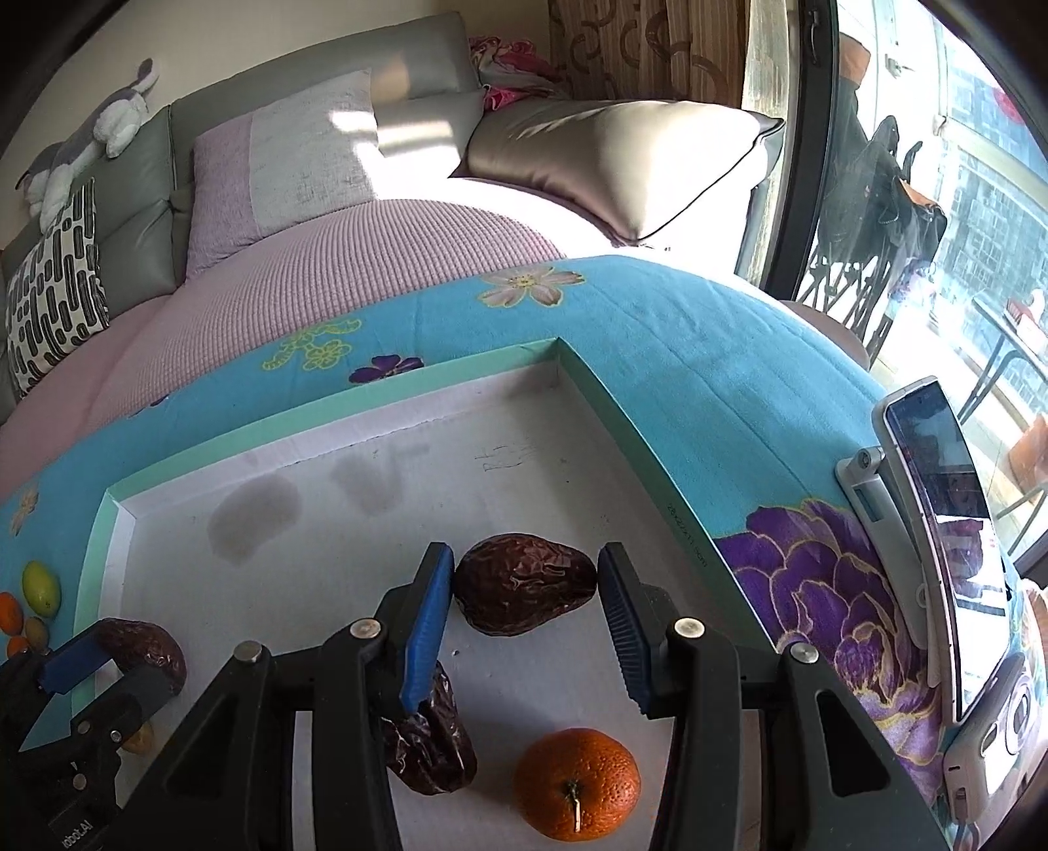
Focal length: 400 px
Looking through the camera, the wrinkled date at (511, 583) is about 11.1 cm away.
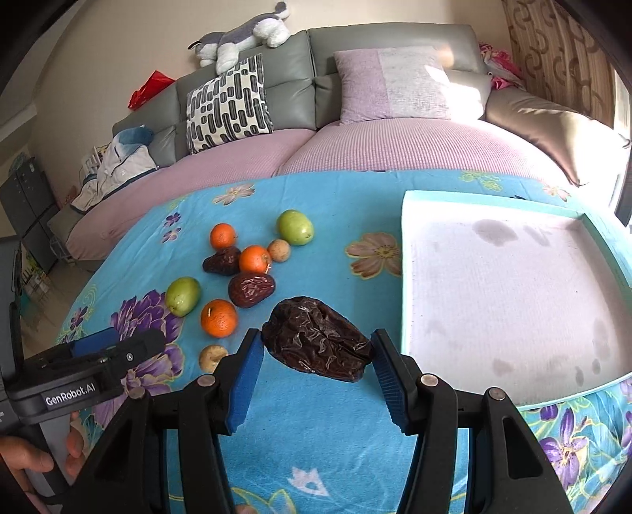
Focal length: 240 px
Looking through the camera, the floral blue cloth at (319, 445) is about 12.9 cm away.
